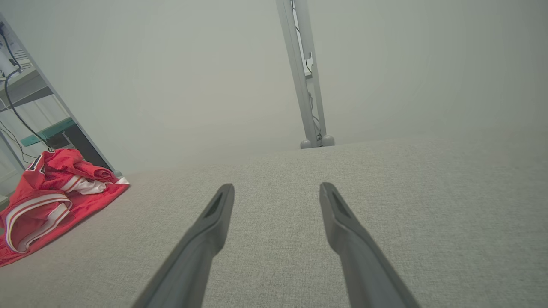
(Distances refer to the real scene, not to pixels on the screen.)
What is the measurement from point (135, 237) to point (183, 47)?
0.591 m

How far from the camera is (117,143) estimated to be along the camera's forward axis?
3.014 feet

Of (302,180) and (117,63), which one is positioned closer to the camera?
(302,180)

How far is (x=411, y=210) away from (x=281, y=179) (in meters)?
0.183

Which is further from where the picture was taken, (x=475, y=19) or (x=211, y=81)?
(x=211, y=81)

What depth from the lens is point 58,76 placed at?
783mm

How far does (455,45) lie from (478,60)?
75 millimetres

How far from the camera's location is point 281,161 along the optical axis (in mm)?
402

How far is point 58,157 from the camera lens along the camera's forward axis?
1.386ft

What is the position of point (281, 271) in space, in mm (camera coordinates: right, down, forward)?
(7, 100, 207)

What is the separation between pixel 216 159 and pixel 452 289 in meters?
0.800

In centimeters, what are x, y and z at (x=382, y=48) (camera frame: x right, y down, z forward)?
(28.7, -32.5, 54.6)

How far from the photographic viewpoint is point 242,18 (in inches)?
22.56

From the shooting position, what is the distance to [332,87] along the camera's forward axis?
63.0cm

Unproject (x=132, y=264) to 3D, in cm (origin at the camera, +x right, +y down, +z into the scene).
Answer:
(-18.3, 12.1, 26.8)

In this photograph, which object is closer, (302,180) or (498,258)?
(498,258)

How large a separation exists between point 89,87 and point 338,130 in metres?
0.945

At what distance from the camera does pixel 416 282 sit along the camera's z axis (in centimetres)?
16.8

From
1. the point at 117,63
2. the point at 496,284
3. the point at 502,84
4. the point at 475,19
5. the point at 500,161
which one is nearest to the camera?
the point at 496,284

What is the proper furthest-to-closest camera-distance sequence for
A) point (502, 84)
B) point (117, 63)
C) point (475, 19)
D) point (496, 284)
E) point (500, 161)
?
point (117, 63)
point (502, 84)
point (475, 19)
point (500, 161)
point (496, 284)

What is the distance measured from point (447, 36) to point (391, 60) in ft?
0.436

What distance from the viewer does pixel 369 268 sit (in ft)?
0.214

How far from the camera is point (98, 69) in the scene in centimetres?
73.5
